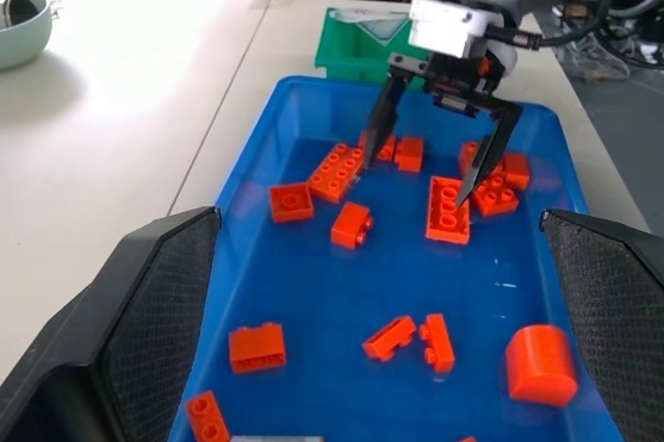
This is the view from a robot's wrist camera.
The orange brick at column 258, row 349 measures 3 centimeters across.
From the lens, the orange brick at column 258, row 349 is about 26 centimeters away.
